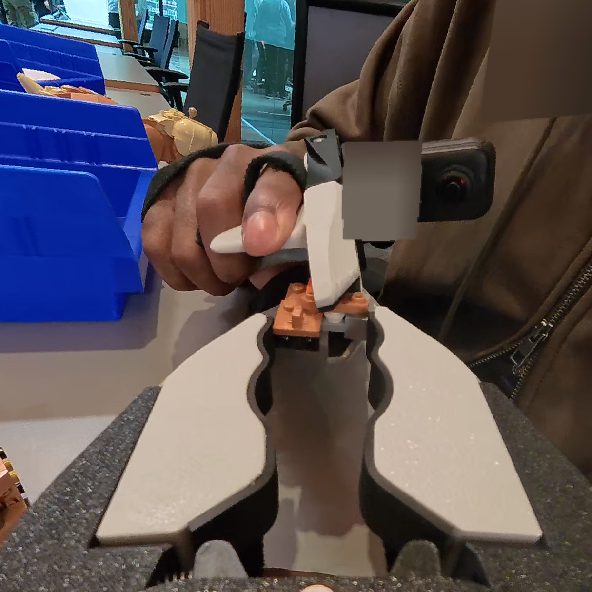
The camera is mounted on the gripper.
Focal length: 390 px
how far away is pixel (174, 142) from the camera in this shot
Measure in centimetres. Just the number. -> 51.8
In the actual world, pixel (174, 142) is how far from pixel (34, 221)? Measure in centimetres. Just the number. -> 32.2
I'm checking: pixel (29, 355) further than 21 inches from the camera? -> Nope
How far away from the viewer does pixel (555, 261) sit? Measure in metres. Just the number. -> 0.231
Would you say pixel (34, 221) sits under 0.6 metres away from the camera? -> Yep
